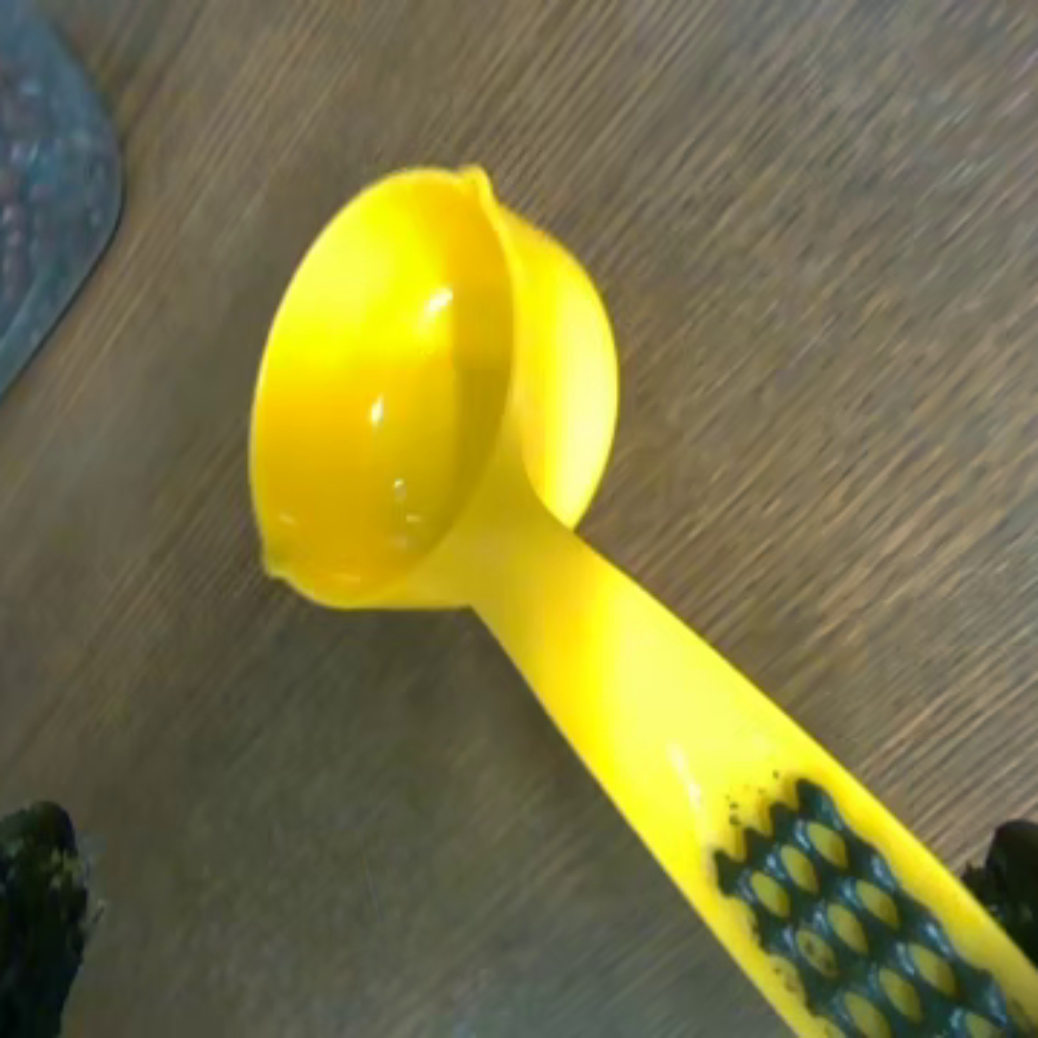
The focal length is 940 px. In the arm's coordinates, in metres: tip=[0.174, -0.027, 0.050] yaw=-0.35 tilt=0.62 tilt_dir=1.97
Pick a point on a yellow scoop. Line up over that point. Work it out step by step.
Yellow scoop: pixel (459, 405)
Going straight down, the gripper lands at: (708, 736)
Offset right in the image ≈ -0.032 m
Offset up in the image ≈ 0.052 m
Image right, in the arm's axes = (cos(yaw), sin(yaw)) = (cos(-0.35), sin(-0.35)) = (0.939, -0.343)
Image up, in the arm's axes = (-sin(yaw), cos(yaw)) = (0.343, 0.939)
Move = offset right · image right + offset up · image up = -0.032 · (0.939, -0.343) + 0.052 · (0.343, 0.939) = (-0.012, 0.060) m
New position = tip + move = (0.174, -0.027) + (-0.012, 0.060) = (0.162, 0.033) m
Length of the move = √((-0.012)² + 0.060²) = 0.061 m
Already lined up (within 0.02 m)? 0.061 ≥ 0.02, so no
